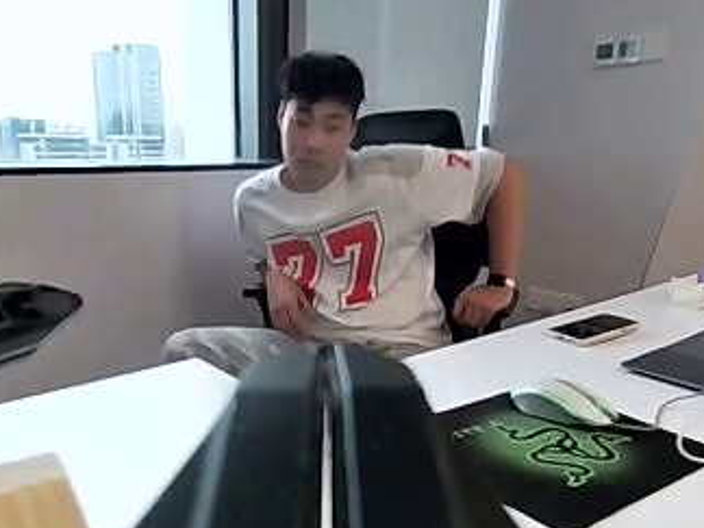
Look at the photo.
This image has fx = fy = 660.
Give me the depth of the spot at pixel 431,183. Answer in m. 1.52 m
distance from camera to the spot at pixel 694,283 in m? 1.40 m
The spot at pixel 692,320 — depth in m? 1.19 m
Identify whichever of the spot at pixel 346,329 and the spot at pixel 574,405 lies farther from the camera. the spot at pixel 346,329
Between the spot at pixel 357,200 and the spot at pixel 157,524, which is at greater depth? the spot at pixel 357,200
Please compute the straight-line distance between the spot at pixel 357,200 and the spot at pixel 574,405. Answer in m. 0.88 m
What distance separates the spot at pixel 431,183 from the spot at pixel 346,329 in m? 0.38 m
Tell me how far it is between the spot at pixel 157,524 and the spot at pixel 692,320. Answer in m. 1.29 m
